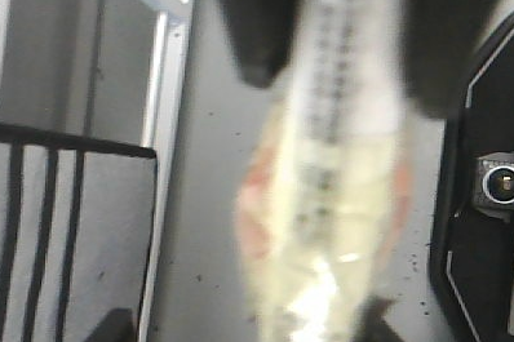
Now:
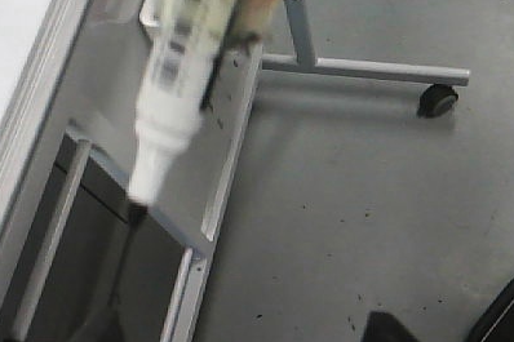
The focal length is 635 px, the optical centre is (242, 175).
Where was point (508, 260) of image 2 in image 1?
out of view
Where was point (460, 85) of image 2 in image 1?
out of view
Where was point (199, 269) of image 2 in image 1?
[177, 35]
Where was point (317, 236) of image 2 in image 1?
out of view
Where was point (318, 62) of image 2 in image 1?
out of view
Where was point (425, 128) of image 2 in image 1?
out of view
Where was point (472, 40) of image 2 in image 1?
out of view
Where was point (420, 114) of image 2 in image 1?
out of view
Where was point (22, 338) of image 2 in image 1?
out of view
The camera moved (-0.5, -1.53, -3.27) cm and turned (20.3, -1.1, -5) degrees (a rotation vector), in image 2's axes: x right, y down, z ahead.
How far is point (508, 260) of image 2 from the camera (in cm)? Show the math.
Match in image 1: out of view, so can't triangulate
Estimated depth ~ 102.0 cm
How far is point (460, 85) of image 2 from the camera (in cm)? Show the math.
Match in image 1: out of view, so can't triangulate
Estimated depth ~ 115.2 cm
